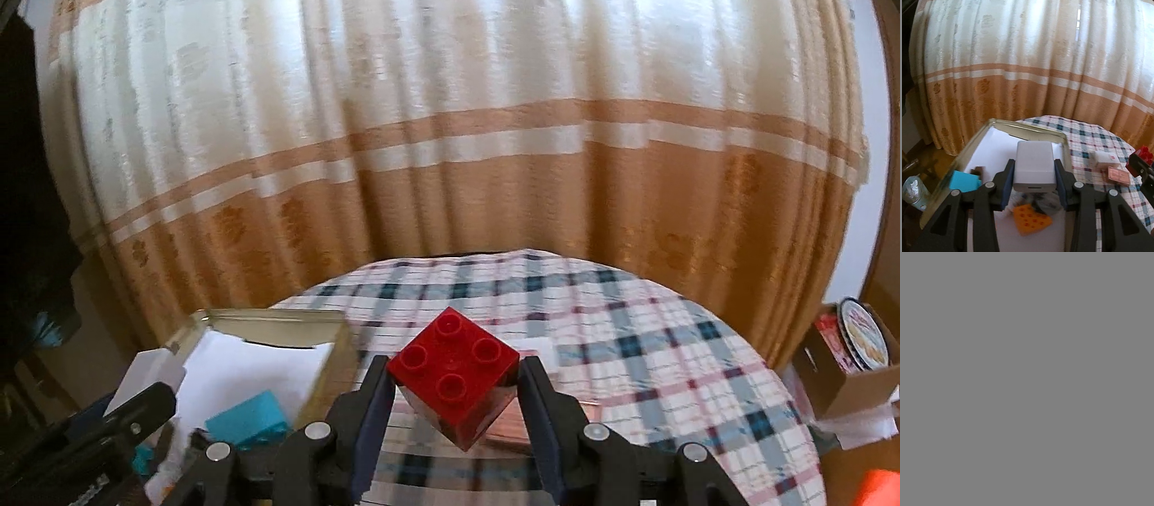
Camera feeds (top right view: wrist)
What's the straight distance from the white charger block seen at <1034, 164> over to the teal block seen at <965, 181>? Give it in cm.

10.4 cm

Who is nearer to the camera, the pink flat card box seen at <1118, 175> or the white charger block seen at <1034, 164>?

the white charger block

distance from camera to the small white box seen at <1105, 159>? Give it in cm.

25.7 cm

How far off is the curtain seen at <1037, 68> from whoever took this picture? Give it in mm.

431 mm

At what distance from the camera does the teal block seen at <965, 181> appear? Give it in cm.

13.1 cm

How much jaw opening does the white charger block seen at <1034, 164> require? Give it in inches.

1.4 in

